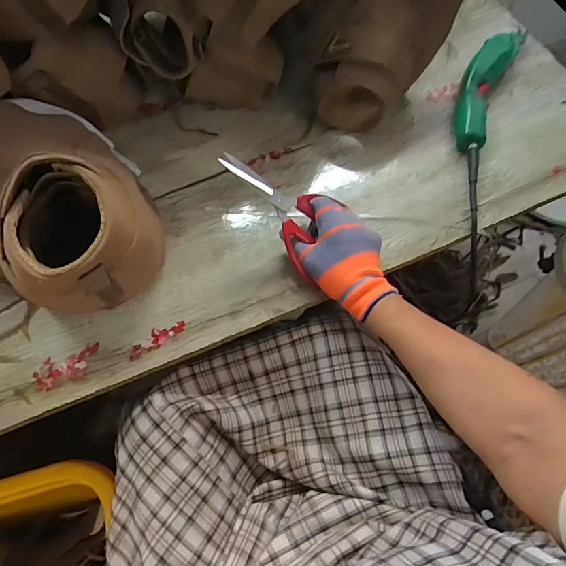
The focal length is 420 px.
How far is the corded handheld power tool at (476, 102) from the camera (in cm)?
60.2
